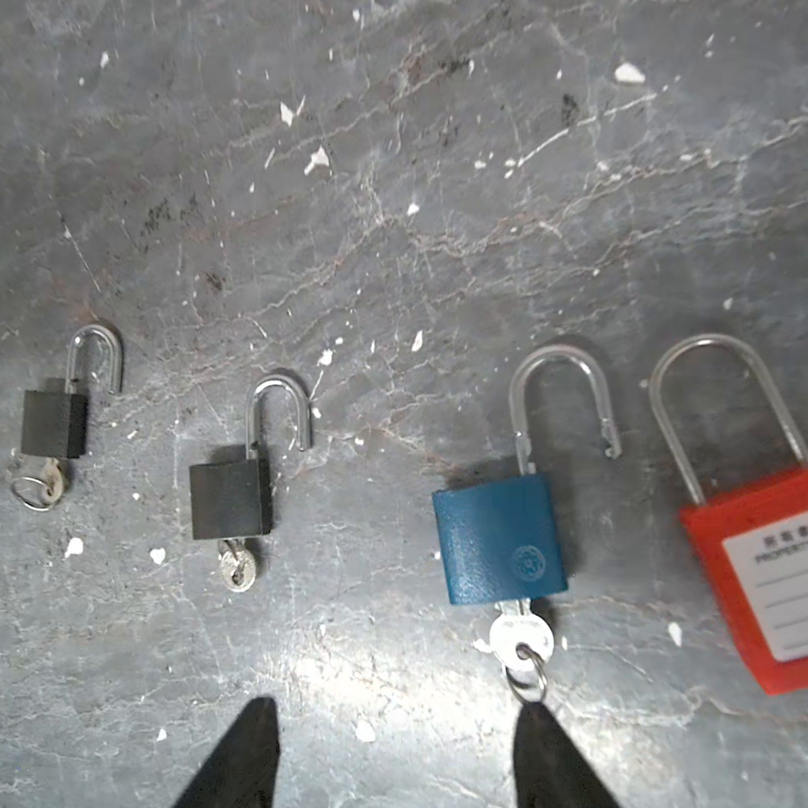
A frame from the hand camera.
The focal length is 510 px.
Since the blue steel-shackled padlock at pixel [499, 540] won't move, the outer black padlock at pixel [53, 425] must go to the right in the image to meet it.
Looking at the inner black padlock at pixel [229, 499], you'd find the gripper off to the right in this shot.
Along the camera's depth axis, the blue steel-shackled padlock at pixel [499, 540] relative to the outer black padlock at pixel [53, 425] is closer.
